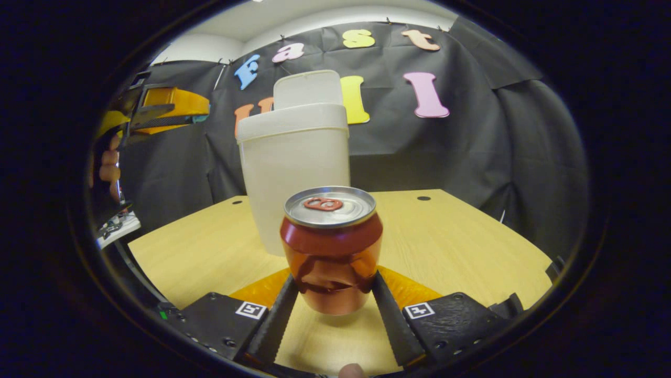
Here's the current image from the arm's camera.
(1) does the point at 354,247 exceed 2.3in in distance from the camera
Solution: Yes
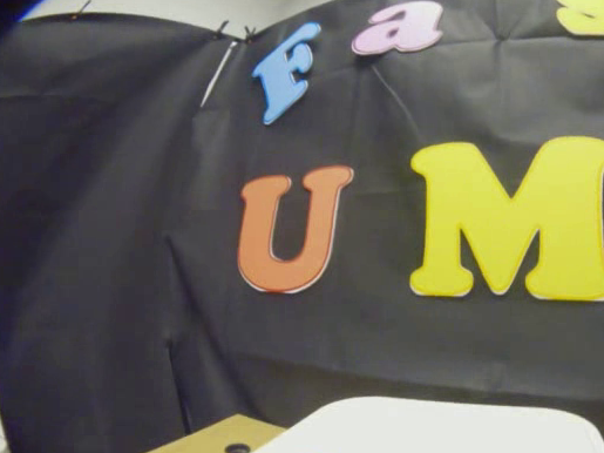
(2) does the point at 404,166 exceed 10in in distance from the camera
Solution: Yes
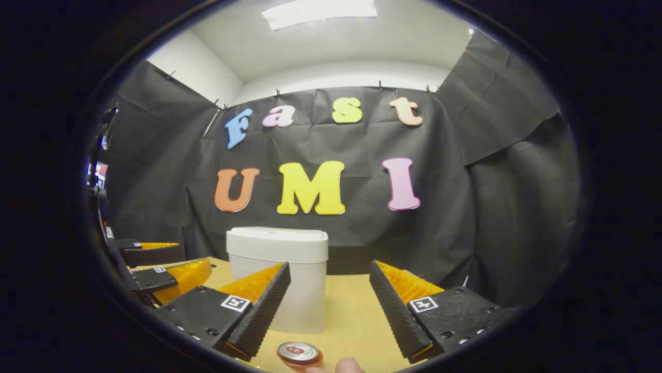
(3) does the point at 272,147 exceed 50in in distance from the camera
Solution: No
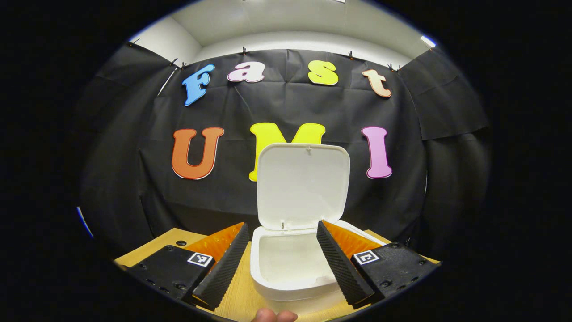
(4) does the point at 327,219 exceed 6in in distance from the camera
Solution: Yes
